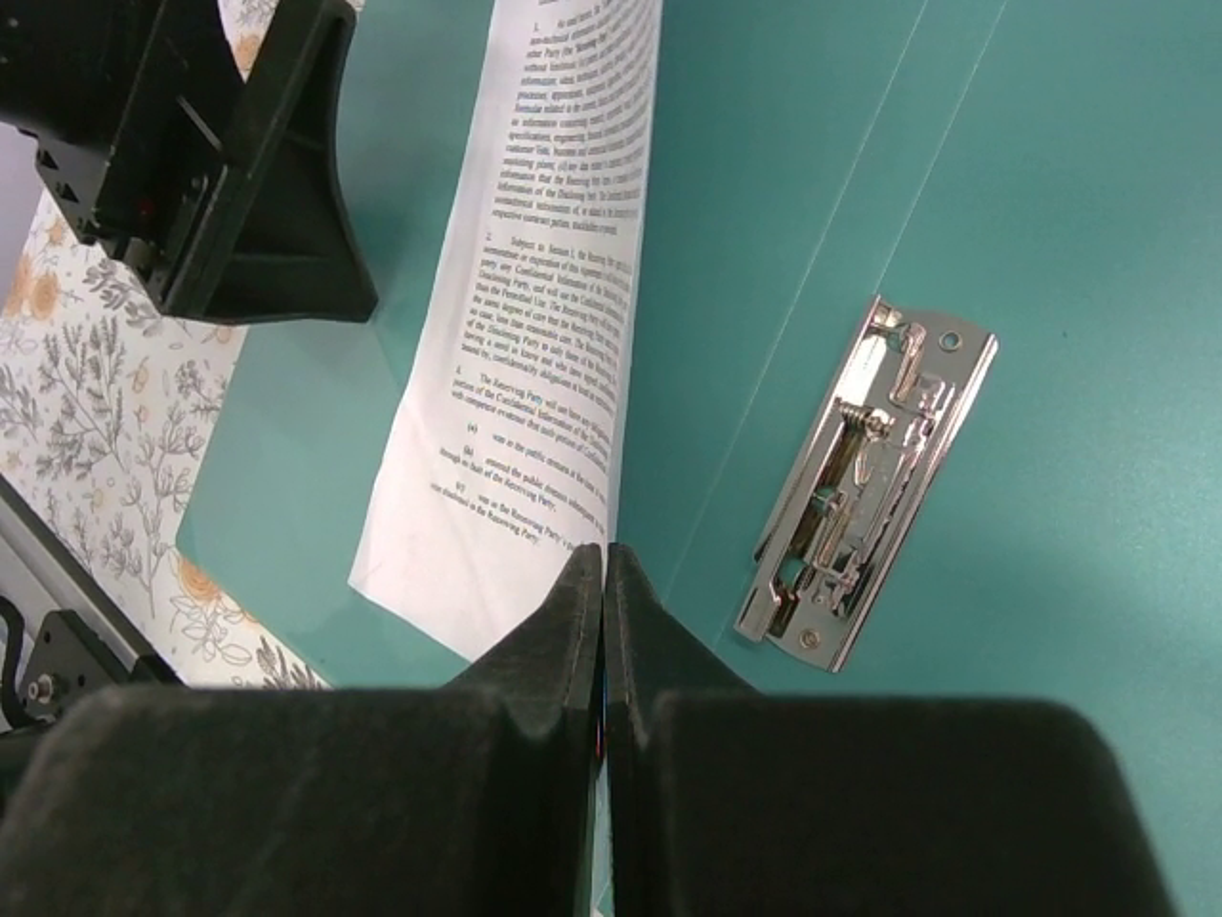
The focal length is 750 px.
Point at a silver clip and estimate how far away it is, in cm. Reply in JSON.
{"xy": [913, 367], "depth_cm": 20.0}
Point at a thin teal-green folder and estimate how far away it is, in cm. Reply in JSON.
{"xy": [999, 163], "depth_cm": 19.5}
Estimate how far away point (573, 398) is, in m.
0.24
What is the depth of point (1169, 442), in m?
0.17
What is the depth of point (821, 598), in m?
0.20
